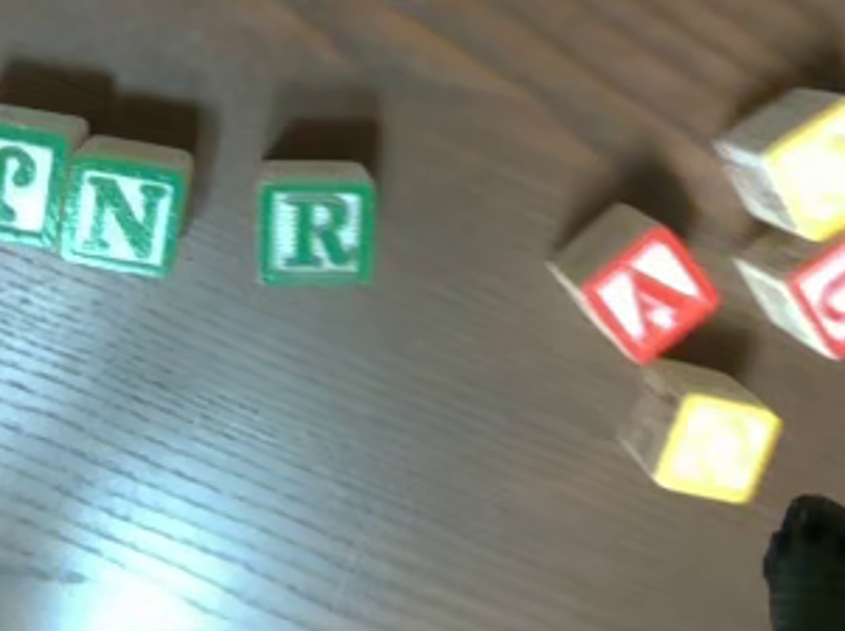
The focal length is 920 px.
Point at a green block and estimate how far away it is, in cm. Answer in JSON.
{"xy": [318, 194], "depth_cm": 23.9}
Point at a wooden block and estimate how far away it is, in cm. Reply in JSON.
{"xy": [807, 155], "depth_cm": 24.8}
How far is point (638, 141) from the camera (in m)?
0.28
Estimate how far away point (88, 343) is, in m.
0.28
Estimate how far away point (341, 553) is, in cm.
29.9
